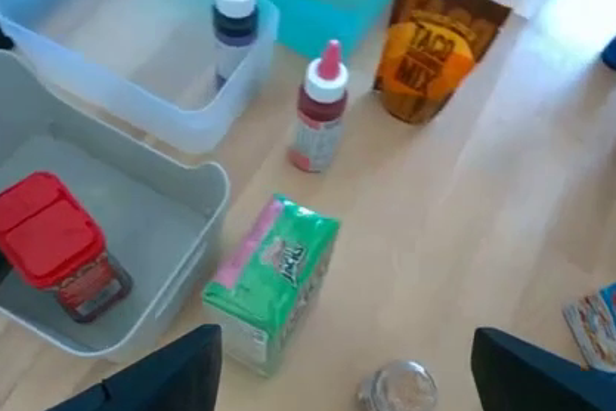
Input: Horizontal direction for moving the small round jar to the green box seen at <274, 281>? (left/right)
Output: Left.
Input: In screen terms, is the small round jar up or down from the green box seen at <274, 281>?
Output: Down.
